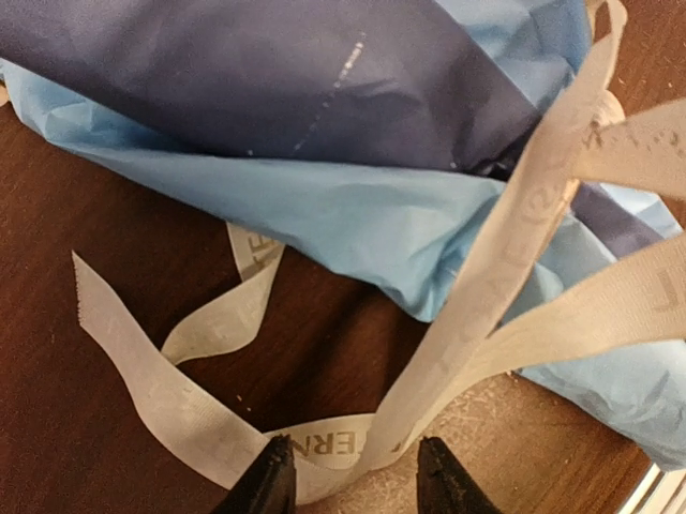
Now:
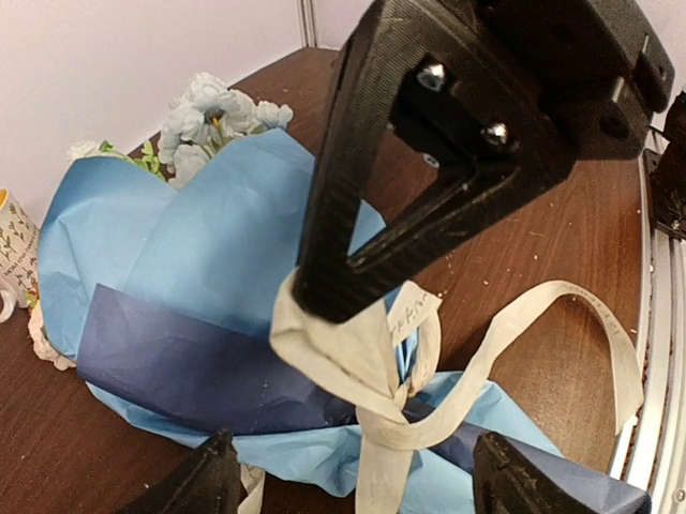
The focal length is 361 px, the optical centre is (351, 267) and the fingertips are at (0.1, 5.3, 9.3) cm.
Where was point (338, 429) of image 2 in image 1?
[476, 182]
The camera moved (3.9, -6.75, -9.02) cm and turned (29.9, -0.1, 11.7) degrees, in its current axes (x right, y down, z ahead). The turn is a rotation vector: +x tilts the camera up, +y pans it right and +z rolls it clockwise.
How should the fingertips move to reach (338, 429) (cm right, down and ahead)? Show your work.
Match in image 1: (476, 182)
Lens distortion: small
With the camera's turn undone = (476, 182) rotated by (-29.9, 0.1, -11.7) degrees = (476, 349)
Parallax in x = 476 - 338 = 138 px
Pixels from centre = 476 - 351 = 125 px
Depth = (focal length · move right - pixels from centre · move ahead) / parallax = (361 · 3.9 - 125 · (-9.02)) / 138 = (1407.9 - (-1127.5)) / 138 = 2535.4 / 138 = 18.4 cm
Right of the camera ≈ -0.8 cm
Down from the camera ≈ 8.9 cm
From the fingertips = (right, down, depth) - fingertips = (-0.8, 8.9, 18.4) - (0.1, 5.3, 9.3) = (-0.9, 3.6, 9.1) cm
Would the fingertips close on that exact spot? no
